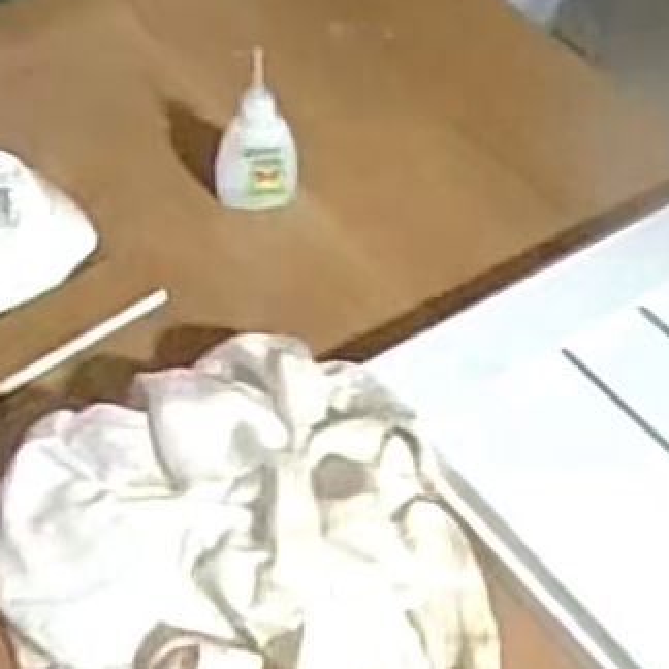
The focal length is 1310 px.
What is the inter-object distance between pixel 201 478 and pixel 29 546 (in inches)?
2.70

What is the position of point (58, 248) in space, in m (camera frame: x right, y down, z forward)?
(-0.136, -0.042, 0.648)

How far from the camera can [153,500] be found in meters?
0.492

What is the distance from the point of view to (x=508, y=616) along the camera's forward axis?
532 mm

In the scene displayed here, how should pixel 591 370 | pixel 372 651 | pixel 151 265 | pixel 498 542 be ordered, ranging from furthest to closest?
pixel 151 265 > pixel 591 370 > pixel 498 542 > pixel 372 651

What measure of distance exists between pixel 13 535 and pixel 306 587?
0.366ft

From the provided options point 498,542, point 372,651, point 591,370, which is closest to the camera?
point 372,651

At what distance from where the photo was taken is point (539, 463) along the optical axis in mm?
567

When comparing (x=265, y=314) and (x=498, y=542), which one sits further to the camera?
(x=265, y=314)

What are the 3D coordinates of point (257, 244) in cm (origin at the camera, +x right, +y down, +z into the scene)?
(-4.0, -4.6, 67.4)

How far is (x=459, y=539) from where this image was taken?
54.8 centimetres

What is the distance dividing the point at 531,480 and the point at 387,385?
7.7cm

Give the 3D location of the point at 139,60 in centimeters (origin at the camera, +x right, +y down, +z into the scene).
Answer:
(-11.2, -15.7, 76.1)

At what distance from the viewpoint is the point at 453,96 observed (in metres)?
0.777

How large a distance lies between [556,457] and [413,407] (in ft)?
0.215

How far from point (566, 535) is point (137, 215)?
285 mm

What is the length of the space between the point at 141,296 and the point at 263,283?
0.061m

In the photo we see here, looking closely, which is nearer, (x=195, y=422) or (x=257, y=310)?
(x=195, y=422)

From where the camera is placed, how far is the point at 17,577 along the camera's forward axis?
0.486 m

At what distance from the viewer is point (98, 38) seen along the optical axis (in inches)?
30.37

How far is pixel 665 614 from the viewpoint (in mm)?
514

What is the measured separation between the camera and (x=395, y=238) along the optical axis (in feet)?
2.268

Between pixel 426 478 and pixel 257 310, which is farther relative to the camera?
pixel 257 310
